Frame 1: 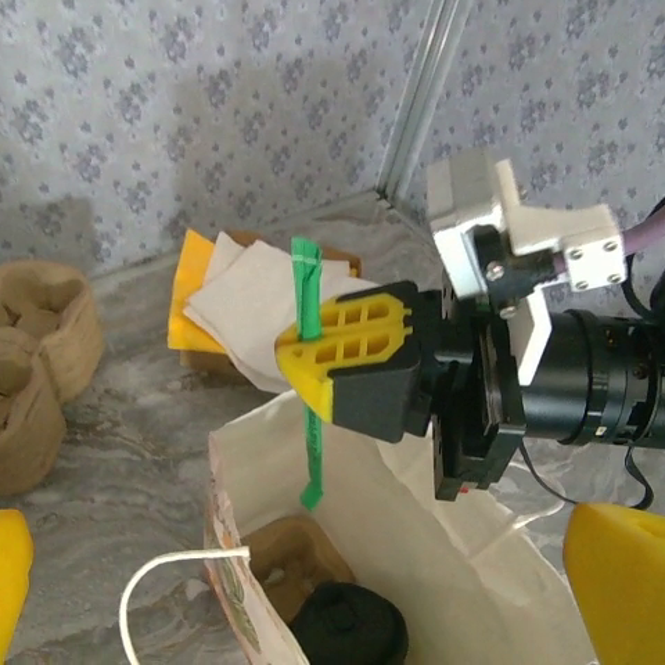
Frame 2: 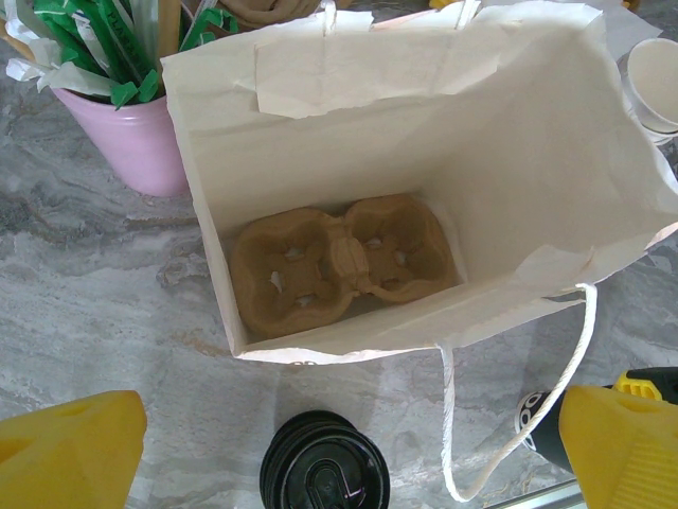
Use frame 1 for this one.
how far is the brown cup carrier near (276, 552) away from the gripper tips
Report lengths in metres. 0.449
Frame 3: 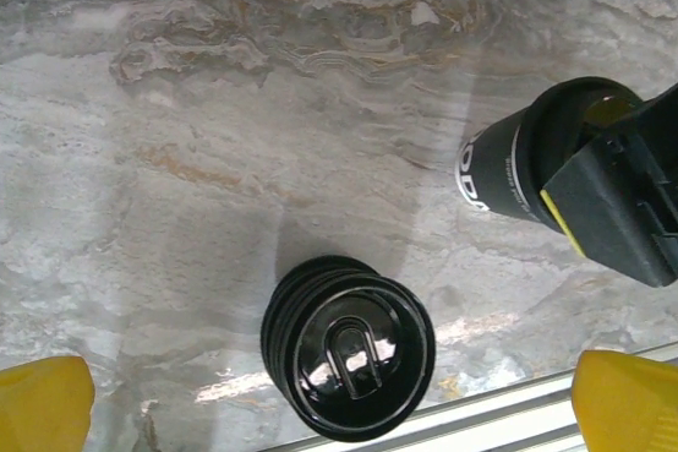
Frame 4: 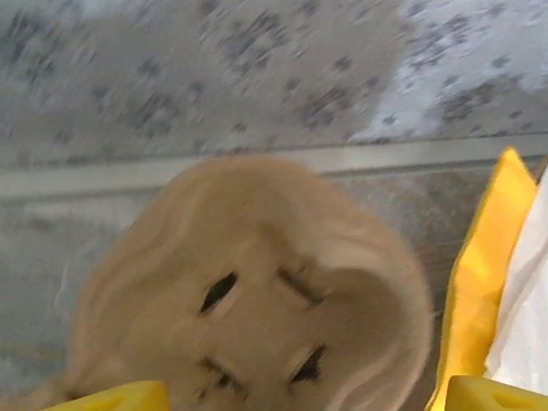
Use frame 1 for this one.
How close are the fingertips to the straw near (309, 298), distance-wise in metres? 0.142
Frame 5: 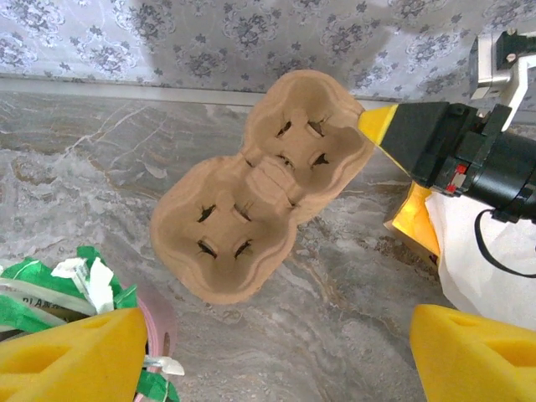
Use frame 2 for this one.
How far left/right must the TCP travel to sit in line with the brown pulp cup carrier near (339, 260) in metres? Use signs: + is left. +0.008
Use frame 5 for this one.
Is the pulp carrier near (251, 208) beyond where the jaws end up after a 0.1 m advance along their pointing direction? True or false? true
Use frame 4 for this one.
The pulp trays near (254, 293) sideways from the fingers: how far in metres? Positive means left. +0.019
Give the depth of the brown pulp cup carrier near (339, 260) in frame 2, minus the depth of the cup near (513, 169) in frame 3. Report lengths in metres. 0.095
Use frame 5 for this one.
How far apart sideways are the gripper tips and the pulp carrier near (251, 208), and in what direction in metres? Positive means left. +0.022
